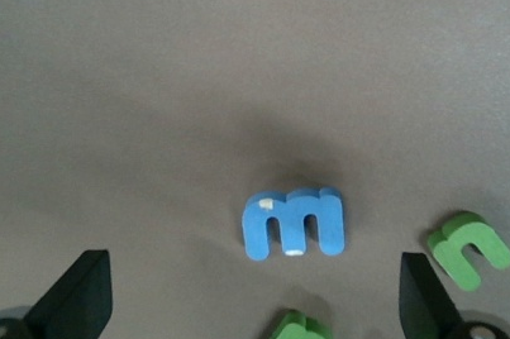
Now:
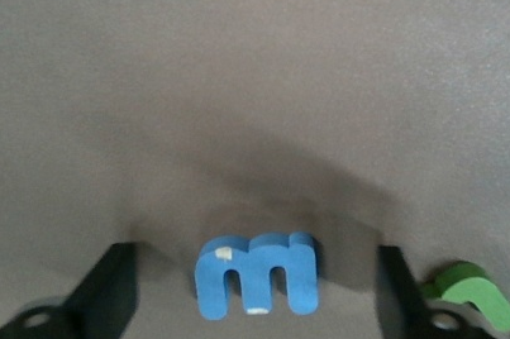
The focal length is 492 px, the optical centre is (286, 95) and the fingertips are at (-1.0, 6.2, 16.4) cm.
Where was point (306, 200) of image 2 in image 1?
[332, 160]
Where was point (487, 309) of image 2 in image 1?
[486, 249]
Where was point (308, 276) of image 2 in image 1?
[335, 223]
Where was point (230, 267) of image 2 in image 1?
[272, 215]
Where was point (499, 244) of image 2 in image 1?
[496, 196]
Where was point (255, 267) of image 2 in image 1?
[291, 215]
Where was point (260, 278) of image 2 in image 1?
[296, 225]
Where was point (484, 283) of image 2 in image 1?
[483, 228]
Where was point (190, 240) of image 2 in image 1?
[238, 193]
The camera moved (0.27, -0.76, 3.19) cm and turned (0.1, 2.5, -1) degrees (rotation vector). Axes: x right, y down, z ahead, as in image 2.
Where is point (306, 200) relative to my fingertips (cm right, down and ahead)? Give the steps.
Same point in image 1: (332, 160)
Lens distortion: small
With the camera's turn undone = (332, 160) rotated by (-0.1, -2.5, 1) degrees = (309, 161)
Disparity in y = 161 - 200 = -39 px
Pixels from centre = 161 - 95 = 66 px
Depth = (focal length · move down - pixels from centre · move ahead) / disparity = (492 · (-0.76) - 66 · 3.19) / (-39) = (-373.92 - 210.54) / (-39) = -584.46 / (-39) = 15.0 cm
Right of the camera = (x - centre x) · depth / focal length = (306 - 286) · 15.0 / 492 = 0.6 cm
Down from the camera = (y - centre y) · depth / focal length = (200 - 95) · 15.0 / 492 = 3.2 cm
From the fingertips = (right, down, depth) - fingertips = (0.6, 3.2, 15.0) - (-1.0, 6.2, 16.4) = (1.6, -3.0, -1.4) cm
Between the fingers? no
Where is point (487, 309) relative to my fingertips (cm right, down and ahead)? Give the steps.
Same point in image 1: (486, 249)
Lens distortion: small
With the camera's turn undone = (486, 249) rotated by (-0.1, -2.5, 1) degrees = (459, 251)
Disparity in y = 251 - 309 = -58 px
Pixels from centre = 251 - 95 = 156 px
Depth = (focal length · move down - pixels from centre · move ahead) / disparity = (492 · (-0.76) - 156 · 3.19) / (-58) = (-373.92 - 497.64) / (-58) = -871.56 / (-58) = 15.0 cm
Right of the camera = (x - centre x) · depth / focal length = (487 - 286) · 15.0 / 492 = 6.1 cm
Down from the camera = (y - centre y) · depth / focal length = (309 - 95) · 15.0 / 492 = 6.5 cm
From the fingertips = (right, down, depth) - fingertips = (6.1, 6.5, 15.0) - (-1.0, 6.2, 16.4) = (7.1, 0.3, -1.4) cm
Between the fingers? no
